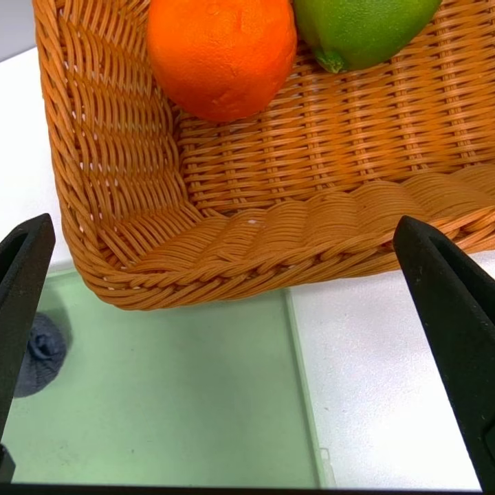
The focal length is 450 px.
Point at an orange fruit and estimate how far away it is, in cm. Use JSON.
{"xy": [221, 42], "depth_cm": 19.1}
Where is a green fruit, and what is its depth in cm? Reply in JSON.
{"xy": [355, 31], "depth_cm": 19.3}
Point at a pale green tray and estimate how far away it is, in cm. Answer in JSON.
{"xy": [172, 408], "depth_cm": 27.6}
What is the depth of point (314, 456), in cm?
24.5
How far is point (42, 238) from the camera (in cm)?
11.1
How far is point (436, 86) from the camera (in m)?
0.22
